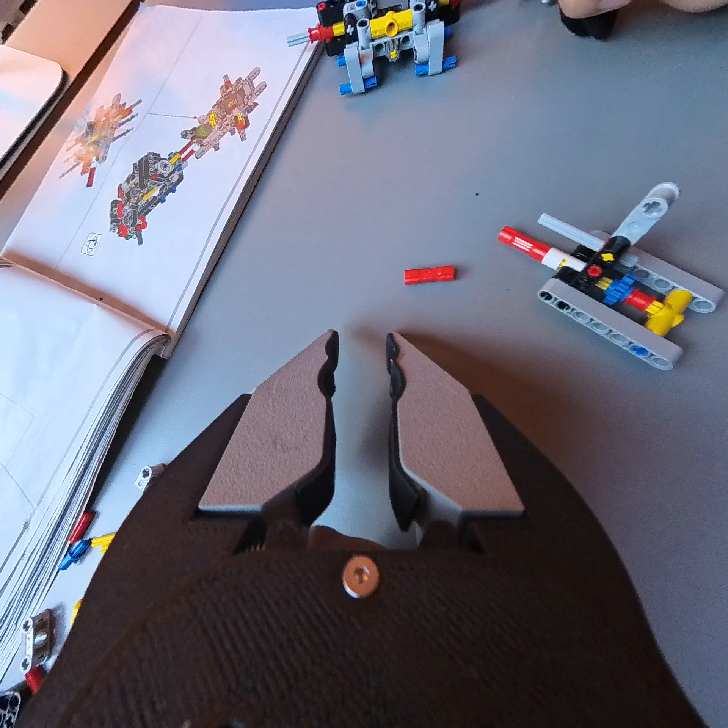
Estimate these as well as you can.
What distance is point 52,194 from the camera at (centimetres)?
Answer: 24.0 cm
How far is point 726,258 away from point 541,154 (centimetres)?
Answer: 9.4 cm
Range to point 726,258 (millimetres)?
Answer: 129 mm
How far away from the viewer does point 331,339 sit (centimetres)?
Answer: 12.3 cm
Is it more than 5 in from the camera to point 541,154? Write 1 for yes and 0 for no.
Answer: 1
